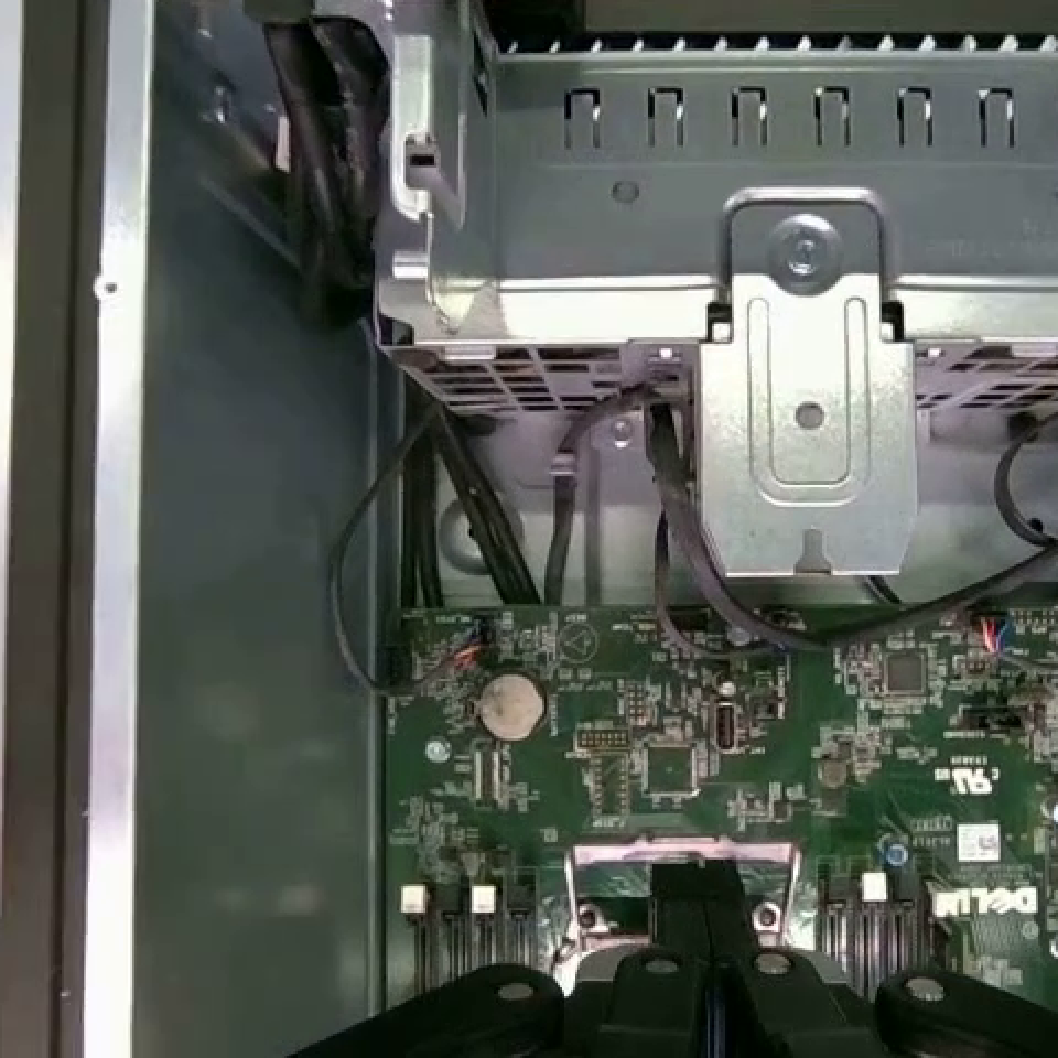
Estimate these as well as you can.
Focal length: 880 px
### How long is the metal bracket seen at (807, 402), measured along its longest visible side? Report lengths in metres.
0.086 metres

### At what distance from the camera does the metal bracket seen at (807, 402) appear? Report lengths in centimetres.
19.5 centimetres

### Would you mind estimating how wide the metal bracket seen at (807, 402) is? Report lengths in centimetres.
4.8 centimetres

